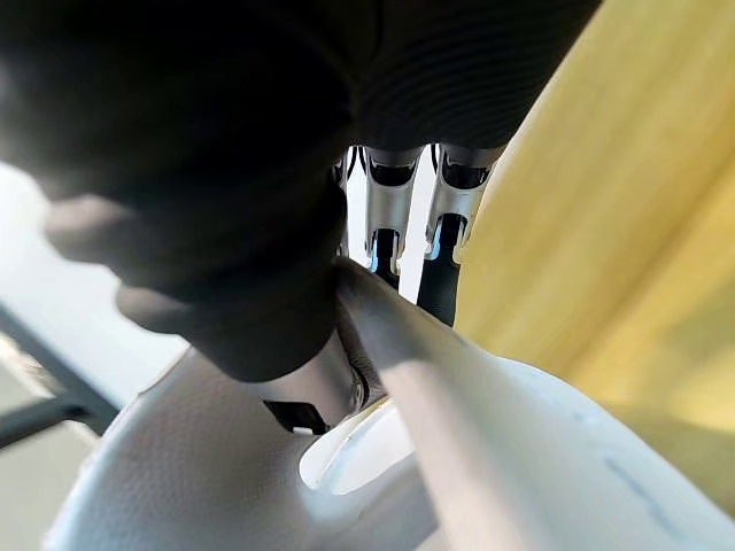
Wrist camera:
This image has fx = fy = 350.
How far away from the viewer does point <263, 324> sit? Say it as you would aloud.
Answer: Sixty millimetres
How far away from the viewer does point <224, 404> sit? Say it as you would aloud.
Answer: Seventy-nine millimetres
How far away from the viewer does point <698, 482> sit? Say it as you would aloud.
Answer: One hundred eighteen millimetres
